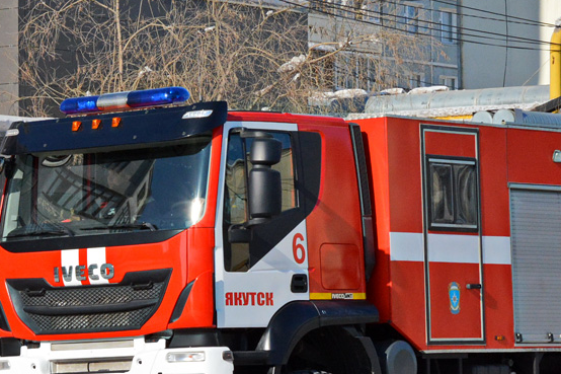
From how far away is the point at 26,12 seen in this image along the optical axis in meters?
31.5

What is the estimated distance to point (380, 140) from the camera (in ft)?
44.8

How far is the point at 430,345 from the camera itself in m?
13.8

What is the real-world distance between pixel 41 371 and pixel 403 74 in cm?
2341

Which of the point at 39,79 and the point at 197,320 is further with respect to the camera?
the point at 39,79

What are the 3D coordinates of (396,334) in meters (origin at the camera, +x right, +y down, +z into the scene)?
(0.93, 1.19, 13.71)

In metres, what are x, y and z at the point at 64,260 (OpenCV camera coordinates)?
(-1.62, 0.55, 12.89)

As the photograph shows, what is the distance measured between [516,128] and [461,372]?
2225 millimetres

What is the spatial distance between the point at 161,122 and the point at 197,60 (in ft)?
62.9

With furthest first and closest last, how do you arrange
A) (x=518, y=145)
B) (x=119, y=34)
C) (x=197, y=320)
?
1. (x=119, y=34)
2. (x=518, y=145)
3. (x=197, y=320)

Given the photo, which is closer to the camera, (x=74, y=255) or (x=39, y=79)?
(x=74, y=255)

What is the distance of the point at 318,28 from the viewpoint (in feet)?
128

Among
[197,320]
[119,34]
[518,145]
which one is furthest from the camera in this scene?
[119,34]

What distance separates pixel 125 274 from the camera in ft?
41.1

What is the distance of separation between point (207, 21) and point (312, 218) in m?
20.8

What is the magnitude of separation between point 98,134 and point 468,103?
2032 centimetres

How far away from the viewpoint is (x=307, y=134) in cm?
1323

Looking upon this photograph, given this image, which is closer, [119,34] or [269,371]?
[269,371]

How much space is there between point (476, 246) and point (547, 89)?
21412 mm

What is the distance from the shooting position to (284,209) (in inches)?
508

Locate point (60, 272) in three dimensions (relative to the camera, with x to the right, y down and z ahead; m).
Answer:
(-1.65, 0.64, 12.91)

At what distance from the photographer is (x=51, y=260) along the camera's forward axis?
13.0 m

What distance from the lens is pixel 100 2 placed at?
32471 mm
